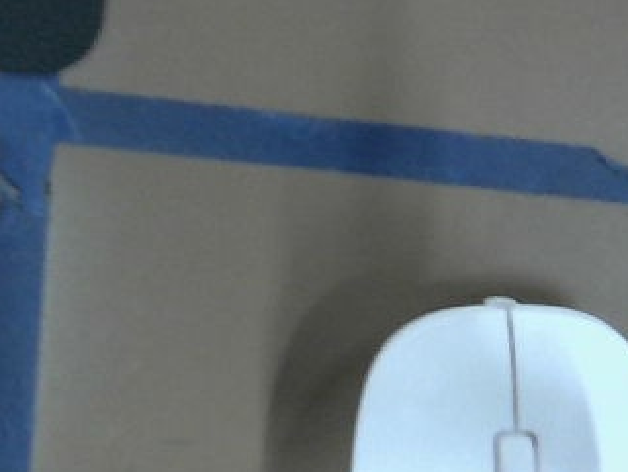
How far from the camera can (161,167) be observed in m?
0.164

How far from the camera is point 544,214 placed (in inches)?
6.64

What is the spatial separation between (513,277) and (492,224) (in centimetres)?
1.1

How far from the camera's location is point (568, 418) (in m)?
0.158

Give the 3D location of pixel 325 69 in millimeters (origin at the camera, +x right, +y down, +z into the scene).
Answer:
(2, -30, 161)

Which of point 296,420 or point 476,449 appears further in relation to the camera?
point 296,420

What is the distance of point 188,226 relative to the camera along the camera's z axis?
16.7 centimetres

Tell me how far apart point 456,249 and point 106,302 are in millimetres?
66

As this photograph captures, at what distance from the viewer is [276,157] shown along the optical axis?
165 mm

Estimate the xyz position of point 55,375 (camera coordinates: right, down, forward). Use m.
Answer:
(-0.048, 0.026, 0.174)

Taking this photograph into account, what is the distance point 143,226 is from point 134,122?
0.063ft

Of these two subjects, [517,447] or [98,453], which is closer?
[517,447]

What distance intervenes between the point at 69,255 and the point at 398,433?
0.221 ft

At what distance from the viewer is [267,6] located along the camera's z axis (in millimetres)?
157

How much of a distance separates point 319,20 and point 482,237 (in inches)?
1.97

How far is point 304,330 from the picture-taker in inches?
6.83

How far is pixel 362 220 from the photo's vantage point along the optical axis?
168 millimetres

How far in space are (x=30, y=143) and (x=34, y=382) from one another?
0.046 m

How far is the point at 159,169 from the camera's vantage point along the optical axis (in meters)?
0.165

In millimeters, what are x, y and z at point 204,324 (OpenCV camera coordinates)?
(-20, 16, 173)
